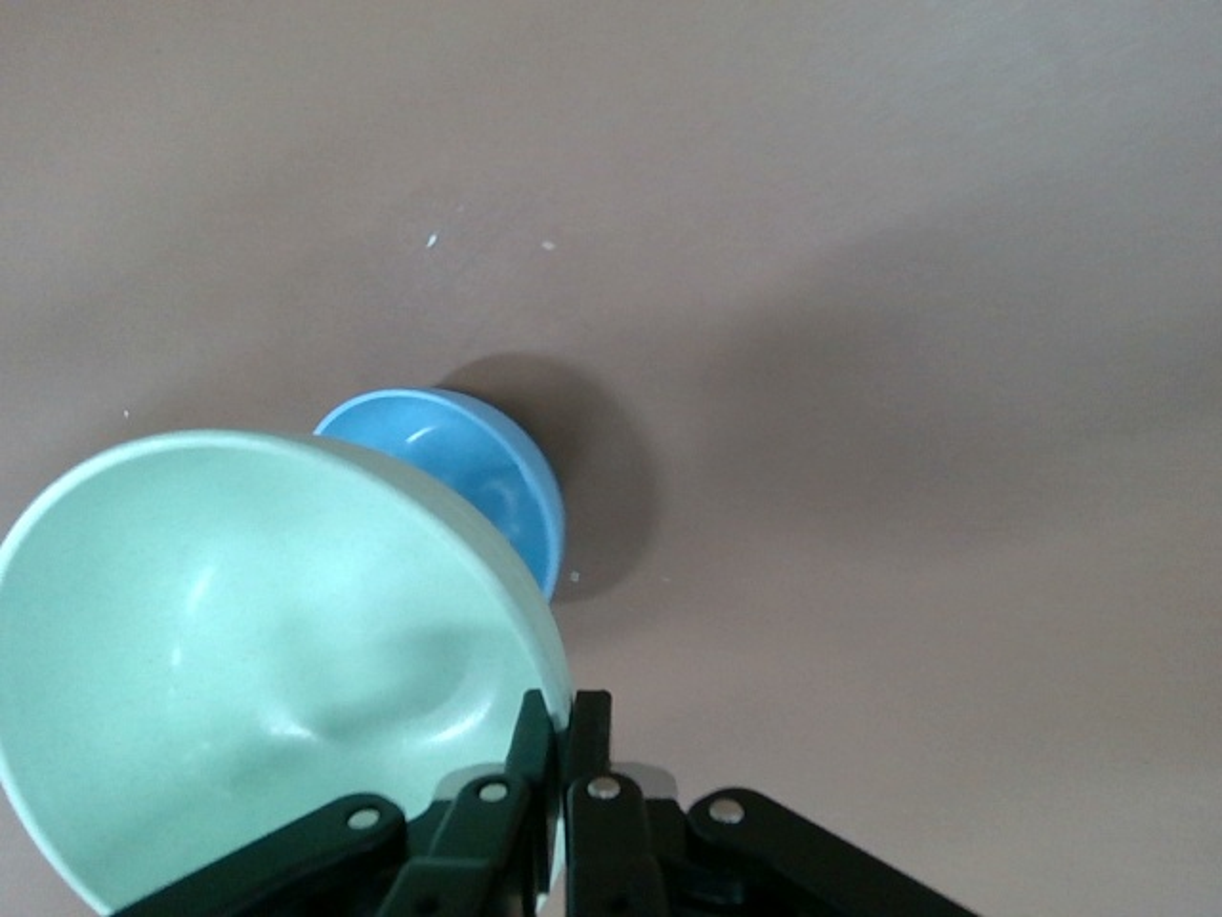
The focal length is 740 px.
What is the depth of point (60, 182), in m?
0.381
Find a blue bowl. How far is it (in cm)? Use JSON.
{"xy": [455, 438], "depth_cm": 32.6}
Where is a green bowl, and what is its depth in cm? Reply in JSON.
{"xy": [260, 625], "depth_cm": 18.0}
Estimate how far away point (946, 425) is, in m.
0.304
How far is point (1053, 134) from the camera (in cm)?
26.1
